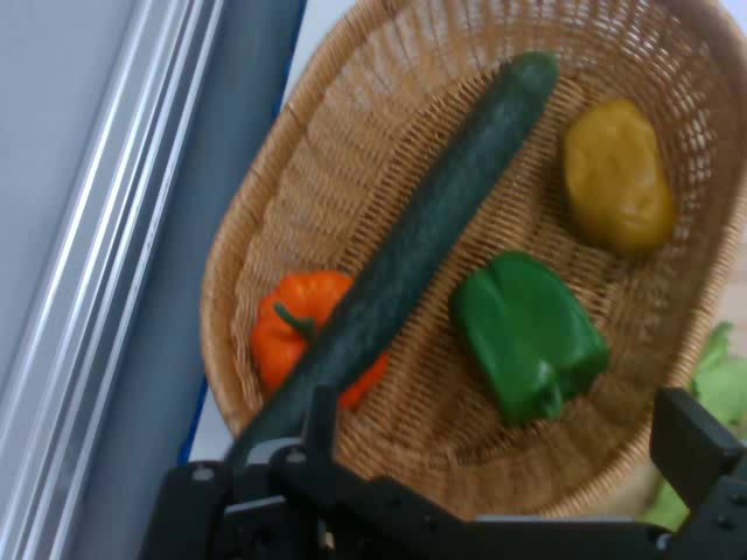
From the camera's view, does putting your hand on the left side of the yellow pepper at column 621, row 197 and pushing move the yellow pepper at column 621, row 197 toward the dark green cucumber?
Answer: no
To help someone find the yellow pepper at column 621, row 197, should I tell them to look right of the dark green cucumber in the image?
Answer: yes
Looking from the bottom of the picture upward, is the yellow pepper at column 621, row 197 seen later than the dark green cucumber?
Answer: yes
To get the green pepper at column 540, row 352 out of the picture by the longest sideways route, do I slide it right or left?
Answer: left
